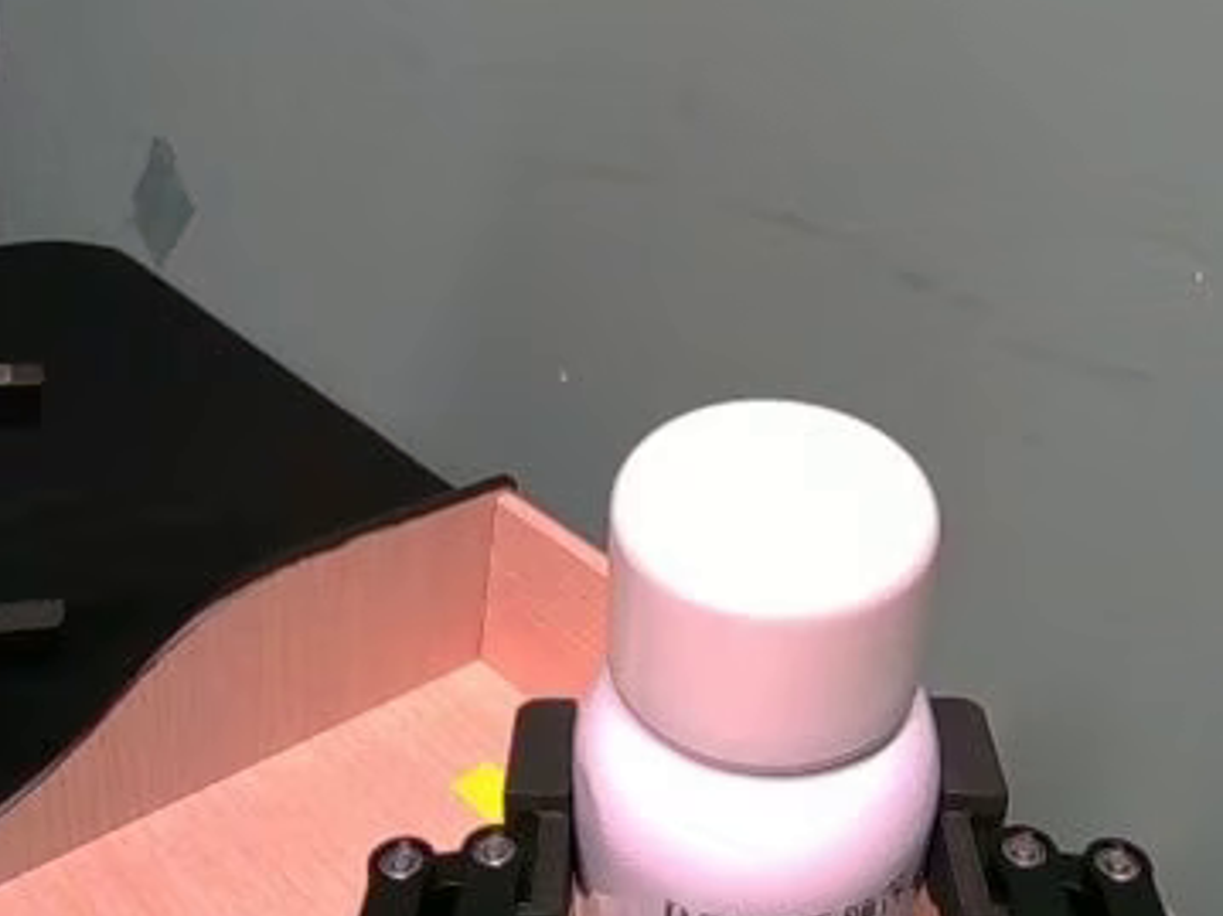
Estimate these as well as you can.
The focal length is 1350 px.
How much is the width of the cap?

About 31 mm.

At what distance from the camera does the cap appear?

About 132 mm.

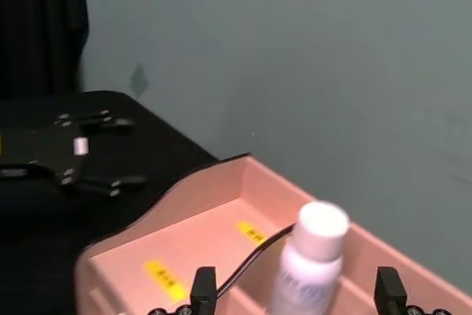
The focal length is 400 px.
At what distance from the camera does the cap appear?

About 256 mm.

